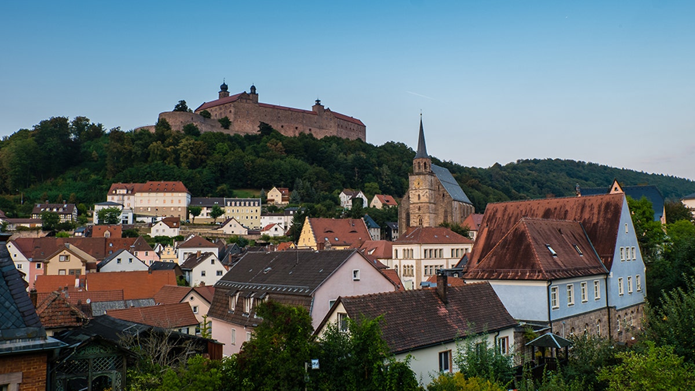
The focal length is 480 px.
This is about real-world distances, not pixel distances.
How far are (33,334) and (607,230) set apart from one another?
26559 millimetres

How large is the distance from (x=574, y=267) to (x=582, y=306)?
6.09 feet

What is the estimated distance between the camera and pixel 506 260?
22031 millimetres

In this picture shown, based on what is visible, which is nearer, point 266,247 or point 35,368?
point 35,368

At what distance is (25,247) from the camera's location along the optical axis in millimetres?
58688

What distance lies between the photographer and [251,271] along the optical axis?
1014 inches

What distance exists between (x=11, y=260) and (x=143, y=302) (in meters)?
29.9

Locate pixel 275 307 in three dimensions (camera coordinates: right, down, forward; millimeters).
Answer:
(-1507, 2348, 10117)

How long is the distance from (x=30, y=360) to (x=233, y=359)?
3.99m

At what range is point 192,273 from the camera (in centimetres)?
5116

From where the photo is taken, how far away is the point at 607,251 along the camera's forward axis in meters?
25.2

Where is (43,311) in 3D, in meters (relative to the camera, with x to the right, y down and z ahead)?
(-8.19, 3.13, 13.03)

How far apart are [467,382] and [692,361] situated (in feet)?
18.8

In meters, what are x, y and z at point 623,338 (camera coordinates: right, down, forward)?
(14.37, 7.45, 25.20)

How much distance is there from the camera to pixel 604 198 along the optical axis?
27.3 meters

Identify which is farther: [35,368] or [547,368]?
[547,368]

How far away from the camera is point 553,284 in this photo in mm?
20469

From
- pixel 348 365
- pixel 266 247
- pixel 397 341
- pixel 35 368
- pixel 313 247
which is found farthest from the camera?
pixel 266 247

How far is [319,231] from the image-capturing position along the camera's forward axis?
2630 inches

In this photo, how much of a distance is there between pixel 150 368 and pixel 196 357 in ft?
8.32

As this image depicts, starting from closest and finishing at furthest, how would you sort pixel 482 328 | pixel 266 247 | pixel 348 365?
pixel 348 365 < pixel 482 328 < pixel 266 247

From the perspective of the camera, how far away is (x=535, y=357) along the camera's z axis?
59.0 ft

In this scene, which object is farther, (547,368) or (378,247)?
(378,247)
